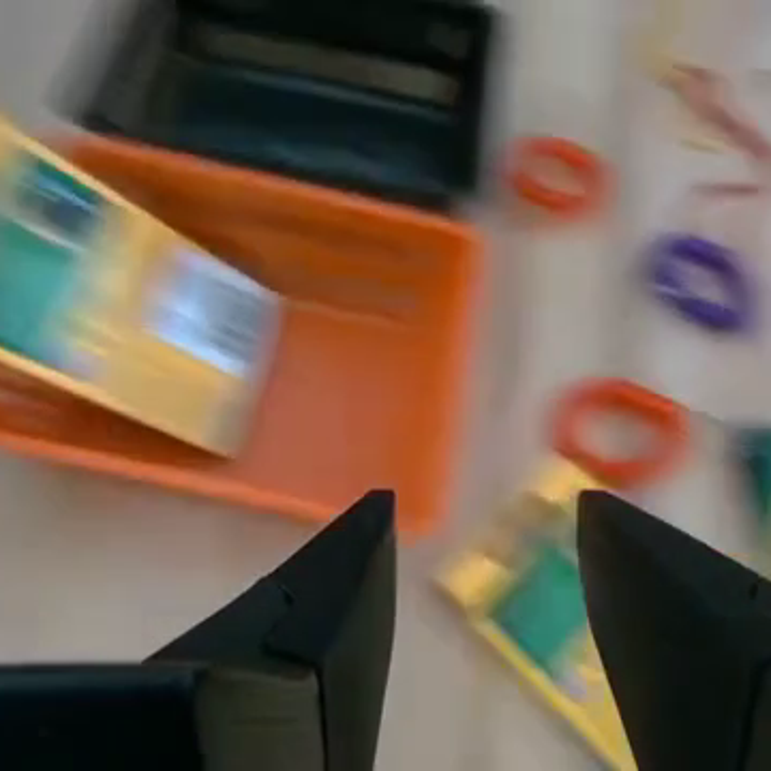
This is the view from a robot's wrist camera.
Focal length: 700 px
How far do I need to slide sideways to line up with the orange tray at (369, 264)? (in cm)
left: 3.0 cm
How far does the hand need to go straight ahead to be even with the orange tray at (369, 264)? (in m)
0.165 m
